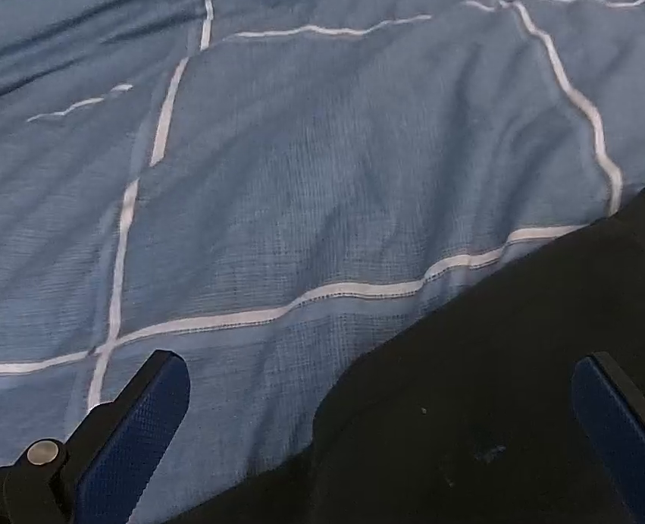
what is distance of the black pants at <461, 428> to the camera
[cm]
17.4 centimetres
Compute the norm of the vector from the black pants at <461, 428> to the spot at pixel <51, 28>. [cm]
56.7 centimetres
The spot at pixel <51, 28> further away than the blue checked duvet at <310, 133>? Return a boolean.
True
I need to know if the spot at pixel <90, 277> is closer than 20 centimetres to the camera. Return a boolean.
False
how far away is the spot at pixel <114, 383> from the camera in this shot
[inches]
8.7 inches
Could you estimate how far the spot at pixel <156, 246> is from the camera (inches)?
10.4 inches
